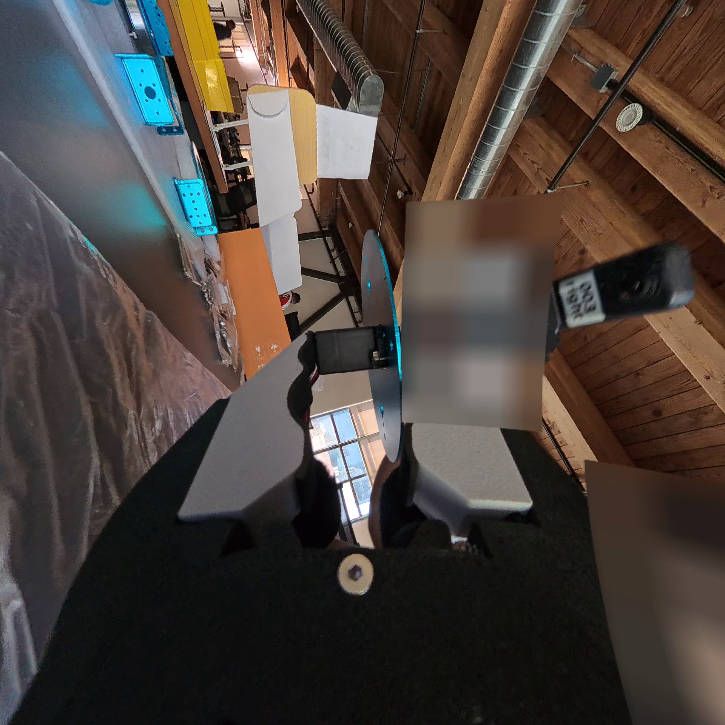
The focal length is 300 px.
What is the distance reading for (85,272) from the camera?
13.0 centimetres

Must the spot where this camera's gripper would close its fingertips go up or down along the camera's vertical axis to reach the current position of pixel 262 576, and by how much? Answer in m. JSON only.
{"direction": "down", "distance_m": 0.049}

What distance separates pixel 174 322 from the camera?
0.228 m

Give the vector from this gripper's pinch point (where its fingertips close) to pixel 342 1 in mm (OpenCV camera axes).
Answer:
(-318, -5779, 4731)

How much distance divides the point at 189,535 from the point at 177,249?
0.298 m

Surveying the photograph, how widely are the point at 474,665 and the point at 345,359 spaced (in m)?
0.100

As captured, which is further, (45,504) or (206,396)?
(206,396)

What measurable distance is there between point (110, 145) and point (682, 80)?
3.040 meters

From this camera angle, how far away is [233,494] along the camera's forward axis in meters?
0.066

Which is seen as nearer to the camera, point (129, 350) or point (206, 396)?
point (129, 350)

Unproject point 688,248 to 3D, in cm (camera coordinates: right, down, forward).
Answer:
(211.5, -74.0, 197.1)

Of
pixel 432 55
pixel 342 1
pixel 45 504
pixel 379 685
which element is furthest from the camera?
pixel 342 1

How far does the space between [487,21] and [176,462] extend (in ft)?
11.249

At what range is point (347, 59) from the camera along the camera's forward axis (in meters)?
3.928

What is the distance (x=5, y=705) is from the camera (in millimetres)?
64

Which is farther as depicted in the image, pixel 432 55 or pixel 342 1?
pixel 342 1

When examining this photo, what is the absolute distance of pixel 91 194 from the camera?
0.501 ft

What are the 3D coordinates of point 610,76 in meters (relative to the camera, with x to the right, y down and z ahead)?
(1.505, -1.742, 1.850)

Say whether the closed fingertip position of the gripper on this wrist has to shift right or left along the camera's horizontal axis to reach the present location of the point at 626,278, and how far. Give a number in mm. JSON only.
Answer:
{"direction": "right", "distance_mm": 185}

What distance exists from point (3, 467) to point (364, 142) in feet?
4.623

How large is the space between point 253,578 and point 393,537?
46 mm

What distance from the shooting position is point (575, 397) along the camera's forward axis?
112.22 inches

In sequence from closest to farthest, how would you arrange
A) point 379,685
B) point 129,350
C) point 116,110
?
point 379,685, point 129,350, point 116,110

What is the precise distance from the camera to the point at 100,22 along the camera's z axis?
216mm

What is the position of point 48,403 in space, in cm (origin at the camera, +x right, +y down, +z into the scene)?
(-9.7, 1.3, 9.4)

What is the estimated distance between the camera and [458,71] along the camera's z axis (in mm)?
3037

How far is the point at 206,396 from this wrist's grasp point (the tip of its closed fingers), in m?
0.176
